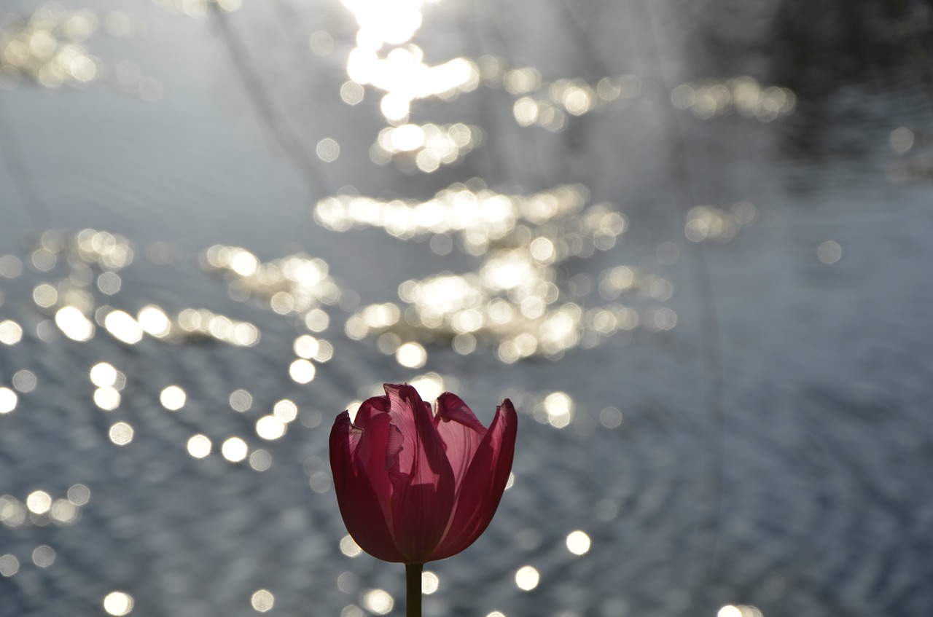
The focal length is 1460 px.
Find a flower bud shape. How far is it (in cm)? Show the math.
Position in the image: (420, 473)
Edge pixels: (338, 500), (513, 442)
Size in pixels = √((513 − 338)² + (500 − 442)²) = 184 px
Physical size ≈ 6.0 cm
Depth = focal length × physical size / size in pixels = 1460 × 6.0 / 184 = 47.6 cm
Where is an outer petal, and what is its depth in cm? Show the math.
Position in the image: (419, 477)
Edge pixels: (410, 386), (425, 561)
Size in pixels = √((425 − 410)² + (561 − 386)²) = 176 px
Physical size ≈ 5.8 cm
Depth = focal length × physical size / size in pixels = 1460 × 5.8 / 176 = 48.1 cm
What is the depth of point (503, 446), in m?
0.477
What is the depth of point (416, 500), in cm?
47.6
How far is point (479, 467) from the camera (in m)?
0.478
